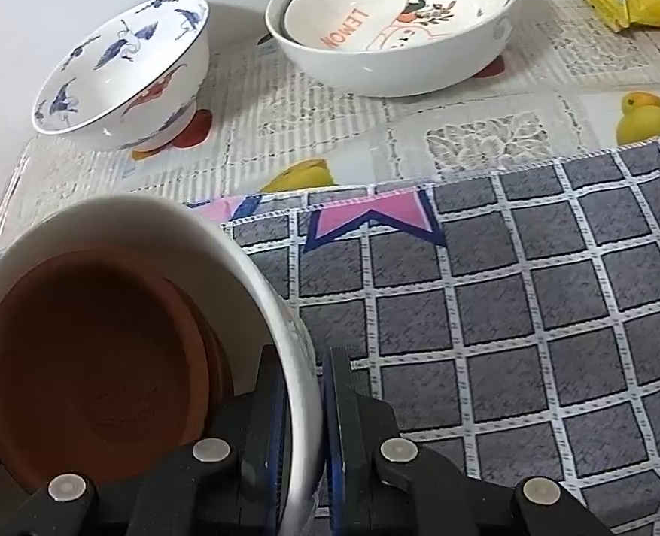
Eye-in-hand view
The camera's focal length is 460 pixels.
Of the spot at <320, 216> and the spot at <44, 311>, the one with the larger depth is the spot at <320, 216>.
The distance from the camera to the spot at <220, 428> is 87 mm.
The spot at <409, 334> lies at roughly 232 mm from the camera.
The spot at <411, 300> is at a depth of 243 mm.
In camera coordinates, the spot at <333, 240> has a depth of 270 mm.
